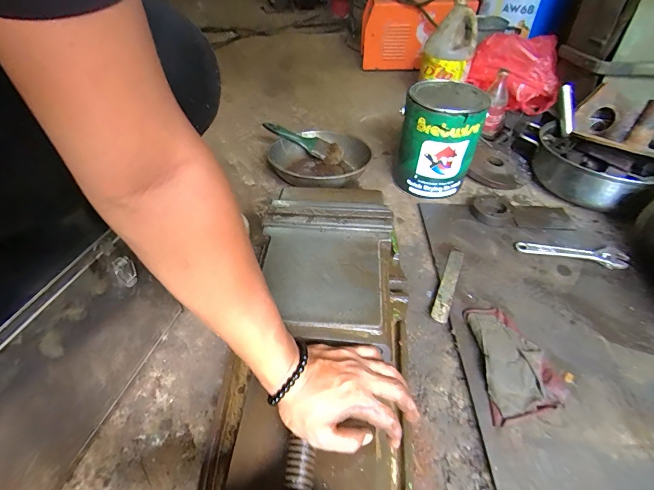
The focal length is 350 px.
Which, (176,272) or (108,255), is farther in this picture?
(108,255)

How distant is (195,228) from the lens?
0.240 meters

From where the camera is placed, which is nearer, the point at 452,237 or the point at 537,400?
the point at 537,400

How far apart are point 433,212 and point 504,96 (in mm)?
445

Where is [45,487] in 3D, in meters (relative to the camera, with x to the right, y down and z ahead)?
(-0.314, 0.272, 0.387)

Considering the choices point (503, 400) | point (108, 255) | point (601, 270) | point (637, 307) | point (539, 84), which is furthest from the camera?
point (539, 84)

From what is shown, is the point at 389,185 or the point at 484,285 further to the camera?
the point at 389,185

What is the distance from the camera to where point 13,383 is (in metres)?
0.327

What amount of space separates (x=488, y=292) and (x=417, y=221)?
21.5 centimetres

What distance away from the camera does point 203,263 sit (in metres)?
0.254

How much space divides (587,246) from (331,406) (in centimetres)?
63.8

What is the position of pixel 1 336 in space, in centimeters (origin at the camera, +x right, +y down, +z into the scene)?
(-29.3, 8.2, 31.1)

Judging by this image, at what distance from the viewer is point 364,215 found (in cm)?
54.7

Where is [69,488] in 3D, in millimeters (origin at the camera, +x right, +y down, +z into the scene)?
(-303, 287, 407)

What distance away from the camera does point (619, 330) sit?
55.5 cm

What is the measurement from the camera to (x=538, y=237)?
0.699 metres

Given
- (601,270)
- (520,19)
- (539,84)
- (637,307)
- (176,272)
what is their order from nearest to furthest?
(176,272) → (637,307) → (601,270) → (539,84) → (520,19)

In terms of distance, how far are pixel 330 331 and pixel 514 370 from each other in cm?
27.6

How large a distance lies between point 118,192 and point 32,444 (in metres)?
0.334

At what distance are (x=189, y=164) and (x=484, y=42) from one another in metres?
1.171

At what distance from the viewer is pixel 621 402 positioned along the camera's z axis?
474mm

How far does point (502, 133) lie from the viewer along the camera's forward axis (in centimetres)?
97.0

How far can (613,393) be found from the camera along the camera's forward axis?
48.2 centimetres
